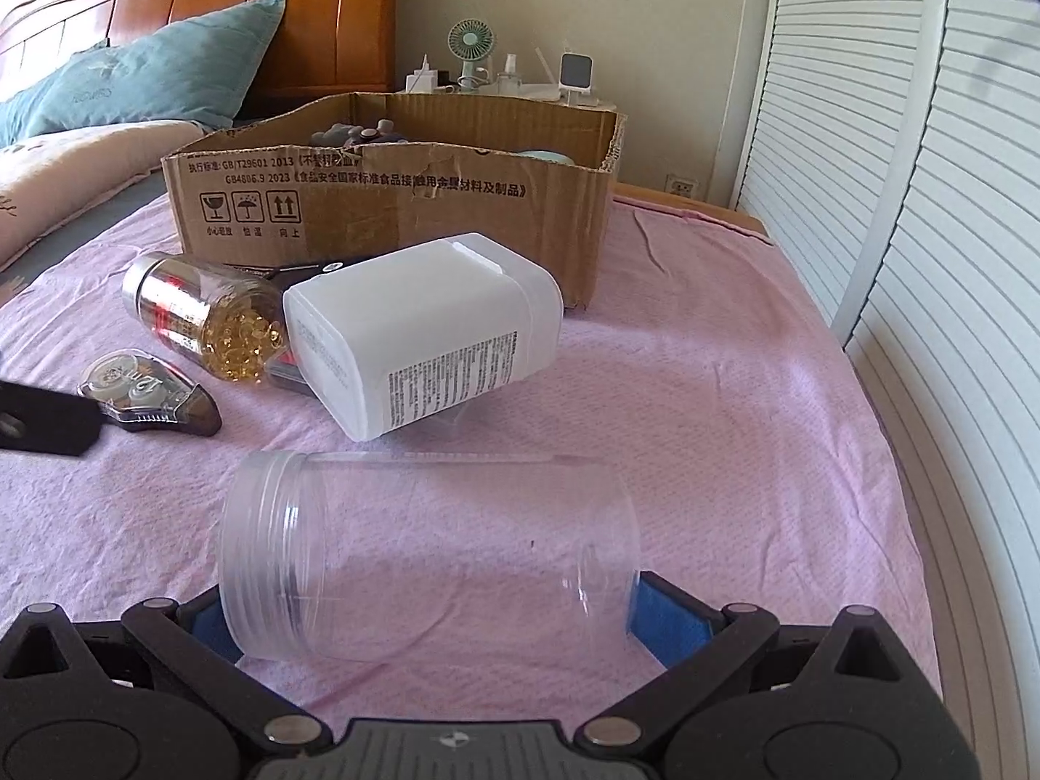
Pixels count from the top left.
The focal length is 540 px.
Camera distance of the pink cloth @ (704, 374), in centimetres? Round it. Approx. 23 cm.
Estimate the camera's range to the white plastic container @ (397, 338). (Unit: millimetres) Approx. 160 mm.
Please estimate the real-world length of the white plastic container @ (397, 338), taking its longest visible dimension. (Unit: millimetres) Approx. 96 mm.
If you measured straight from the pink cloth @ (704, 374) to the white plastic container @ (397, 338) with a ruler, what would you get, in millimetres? Approx. 151 mm.
